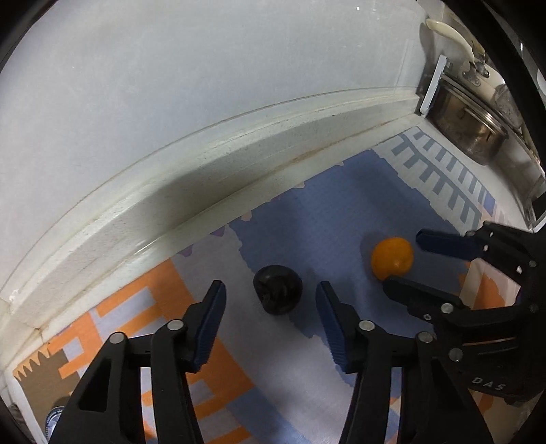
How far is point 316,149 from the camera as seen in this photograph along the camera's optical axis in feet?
0.694

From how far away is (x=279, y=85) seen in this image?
141 mm

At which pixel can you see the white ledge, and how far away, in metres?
(204, 191), 0.156 metres

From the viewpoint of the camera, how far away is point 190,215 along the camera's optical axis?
0.162m

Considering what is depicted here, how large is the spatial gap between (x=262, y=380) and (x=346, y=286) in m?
0.084

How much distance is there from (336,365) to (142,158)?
0.605 feet

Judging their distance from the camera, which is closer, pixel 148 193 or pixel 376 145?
pixel 148 193

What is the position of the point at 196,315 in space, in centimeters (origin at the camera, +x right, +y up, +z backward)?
(-3.3, -3.7, -8.4)

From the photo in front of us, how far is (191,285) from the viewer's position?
0.132 metres

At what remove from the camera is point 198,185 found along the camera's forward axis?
0.486 feet

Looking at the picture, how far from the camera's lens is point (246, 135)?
0.153m

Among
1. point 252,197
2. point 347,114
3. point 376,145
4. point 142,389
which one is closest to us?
point 142,389

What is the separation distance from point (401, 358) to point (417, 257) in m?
0.120

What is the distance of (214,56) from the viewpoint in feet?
0.305

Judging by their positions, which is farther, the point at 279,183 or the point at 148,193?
the point at 279,183

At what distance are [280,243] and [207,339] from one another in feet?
0.291

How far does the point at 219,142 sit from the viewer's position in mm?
145

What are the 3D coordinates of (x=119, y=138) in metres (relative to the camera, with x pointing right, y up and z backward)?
(-0.092, 0.057, -0.094)

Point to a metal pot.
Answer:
[468,123]
